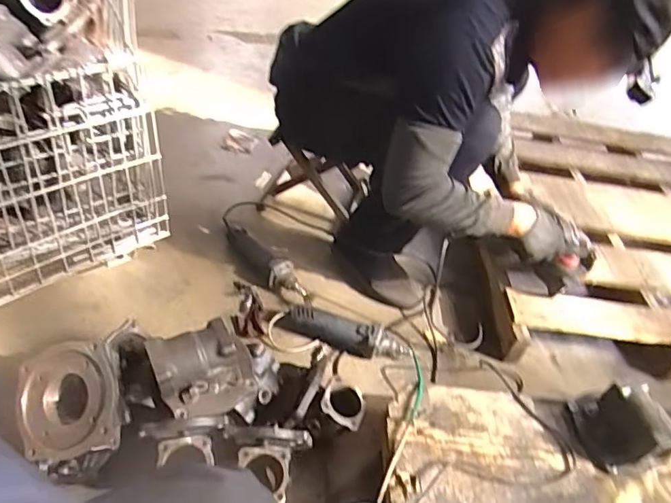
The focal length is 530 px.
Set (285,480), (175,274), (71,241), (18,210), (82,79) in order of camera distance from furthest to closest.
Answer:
(175,274) > (71,241) > (18,210) > (82,79) > (285,480)

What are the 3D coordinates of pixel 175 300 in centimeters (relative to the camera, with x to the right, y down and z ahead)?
(-35.2, 10.7, 118.0)

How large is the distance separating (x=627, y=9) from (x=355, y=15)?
543 millimetres

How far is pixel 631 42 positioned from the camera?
91.3 cm

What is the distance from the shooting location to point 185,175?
61.76 inches

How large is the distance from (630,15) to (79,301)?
1178 mm

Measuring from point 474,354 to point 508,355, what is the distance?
0.253 feet

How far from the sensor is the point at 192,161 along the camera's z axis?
161.3 cm

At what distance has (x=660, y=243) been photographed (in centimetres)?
162.3

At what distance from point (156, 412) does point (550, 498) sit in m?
0.64

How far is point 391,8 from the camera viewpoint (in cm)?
112.6

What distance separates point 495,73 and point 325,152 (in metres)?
0.53

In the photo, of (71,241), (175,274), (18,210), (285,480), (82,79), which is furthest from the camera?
(175,274)

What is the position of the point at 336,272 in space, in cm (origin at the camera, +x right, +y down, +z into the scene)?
(0.2, 5.4, 135.6)

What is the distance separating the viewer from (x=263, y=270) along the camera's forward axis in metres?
1.30

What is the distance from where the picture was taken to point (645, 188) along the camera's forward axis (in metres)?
1.83

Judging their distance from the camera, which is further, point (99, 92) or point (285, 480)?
point (99, 92)

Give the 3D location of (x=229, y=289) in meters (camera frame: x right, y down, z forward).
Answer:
(-0.248, 0.088, 1.251)

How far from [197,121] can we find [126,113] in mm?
851

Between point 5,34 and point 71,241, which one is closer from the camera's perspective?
point 5,34

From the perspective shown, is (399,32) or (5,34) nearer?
(5,34)

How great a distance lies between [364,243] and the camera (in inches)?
51.68

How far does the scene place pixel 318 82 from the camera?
1.27m
